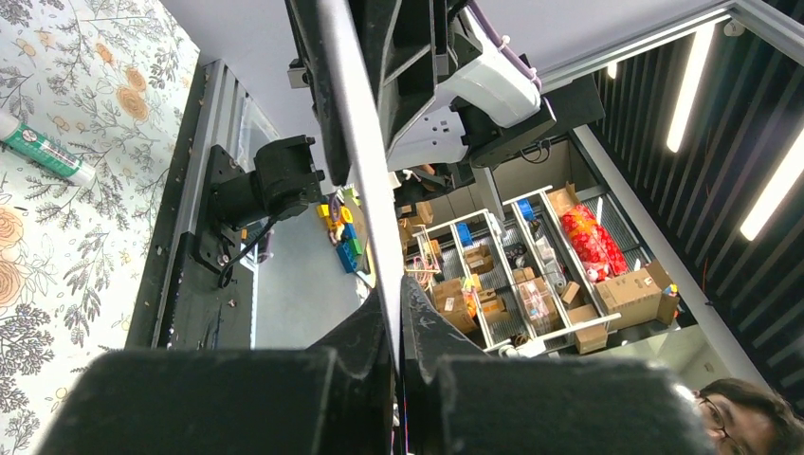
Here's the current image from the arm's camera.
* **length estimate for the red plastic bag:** 29.9 in
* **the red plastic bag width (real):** 14.9 in
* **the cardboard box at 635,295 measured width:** 19.9 in
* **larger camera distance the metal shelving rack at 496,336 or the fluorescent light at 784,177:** The metal shelving rack
